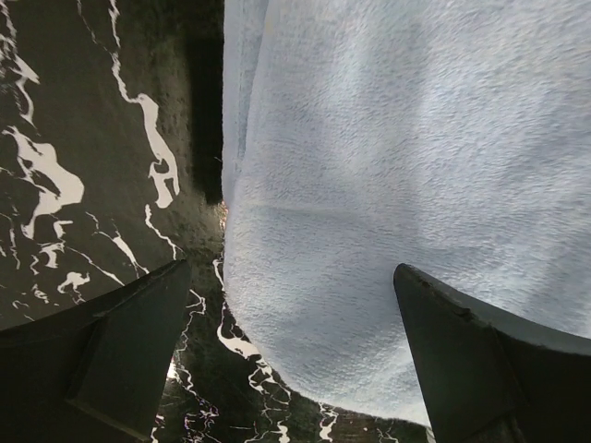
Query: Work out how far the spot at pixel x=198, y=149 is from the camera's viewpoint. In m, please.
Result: The spot at pixel x=198, y=149 sits about 0.156 metres away.
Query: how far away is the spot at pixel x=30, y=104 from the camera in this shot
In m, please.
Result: That's 0.146 metres.
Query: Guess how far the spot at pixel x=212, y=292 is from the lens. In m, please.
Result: That's 0.200 metres.
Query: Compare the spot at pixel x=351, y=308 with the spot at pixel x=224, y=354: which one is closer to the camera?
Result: Should be the spot at pixel x=351, y=308.
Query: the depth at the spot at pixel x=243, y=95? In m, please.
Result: Around 0.132 metres.
